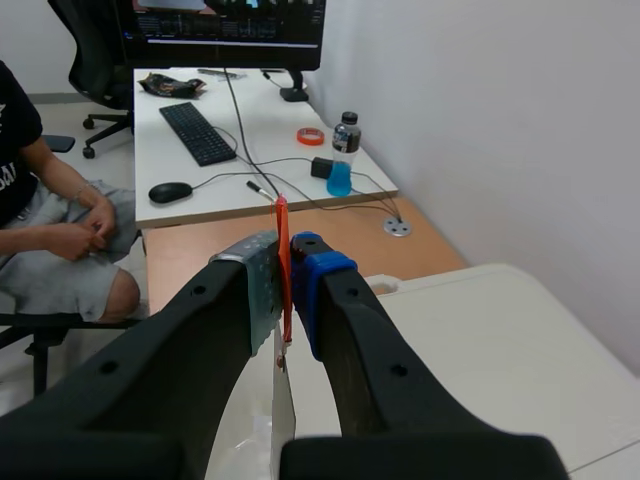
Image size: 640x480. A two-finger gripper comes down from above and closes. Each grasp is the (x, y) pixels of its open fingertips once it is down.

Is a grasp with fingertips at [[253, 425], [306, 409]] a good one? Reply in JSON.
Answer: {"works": true}

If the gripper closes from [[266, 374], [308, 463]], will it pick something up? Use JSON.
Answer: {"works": true}

